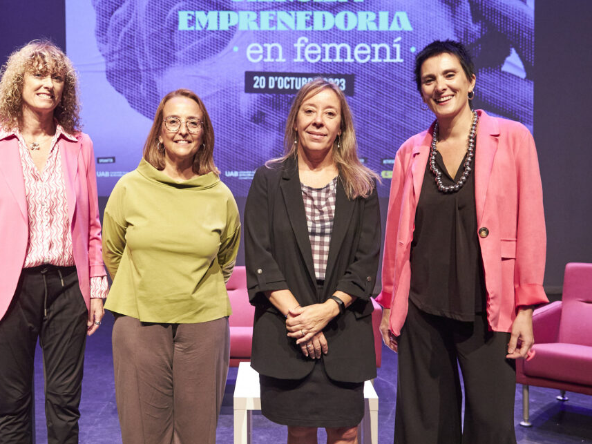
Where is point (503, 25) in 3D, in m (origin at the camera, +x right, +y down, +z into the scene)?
(2.14, -2.03, 7.14)

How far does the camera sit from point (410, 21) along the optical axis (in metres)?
7.04

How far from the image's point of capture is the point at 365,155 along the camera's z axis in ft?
22.7

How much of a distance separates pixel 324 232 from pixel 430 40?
17.4 ft

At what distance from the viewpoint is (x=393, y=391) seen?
171 inches

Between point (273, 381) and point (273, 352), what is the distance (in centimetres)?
12

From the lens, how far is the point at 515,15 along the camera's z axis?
7.14 meters

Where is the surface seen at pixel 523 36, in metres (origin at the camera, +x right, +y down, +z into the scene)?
(2.36, -1.93, 7.18)

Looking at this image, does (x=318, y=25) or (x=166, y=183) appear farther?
(x=318, y=25)

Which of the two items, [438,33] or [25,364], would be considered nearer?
[25,364]

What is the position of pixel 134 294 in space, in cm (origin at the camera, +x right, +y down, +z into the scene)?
(-52, 24, 218)

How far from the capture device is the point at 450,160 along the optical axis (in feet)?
6.91

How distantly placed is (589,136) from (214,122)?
13.4 feet

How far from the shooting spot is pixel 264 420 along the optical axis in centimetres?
374

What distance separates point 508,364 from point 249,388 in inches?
46.5

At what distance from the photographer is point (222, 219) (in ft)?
7.38

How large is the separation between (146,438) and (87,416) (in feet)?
5.70

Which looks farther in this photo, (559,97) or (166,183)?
(559,97)

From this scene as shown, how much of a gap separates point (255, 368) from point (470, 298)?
0.70 metres

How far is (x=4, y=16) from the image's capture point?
7136 millimetres

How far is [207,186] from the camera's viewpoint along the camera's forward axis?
225cm
